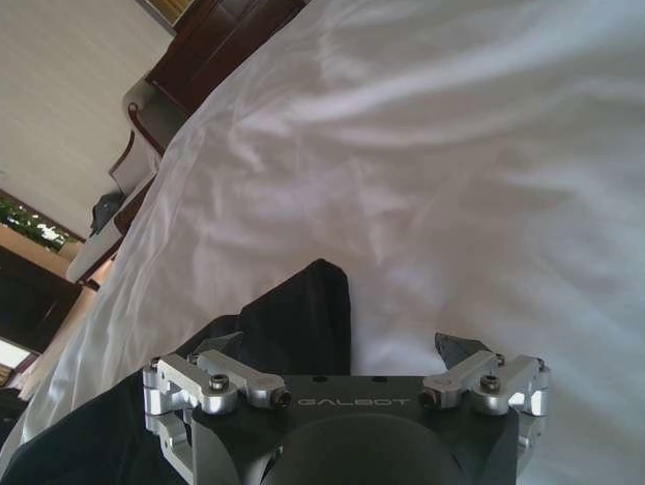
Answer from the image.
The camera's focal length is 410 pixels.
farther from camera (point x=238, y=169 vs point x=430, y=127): point x=238, y=169
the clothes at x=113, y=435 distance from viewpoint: 380 mm
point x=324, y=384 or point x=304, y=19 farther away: point x=304, y=19
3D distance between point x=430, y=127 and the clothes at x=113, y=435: 411 mm
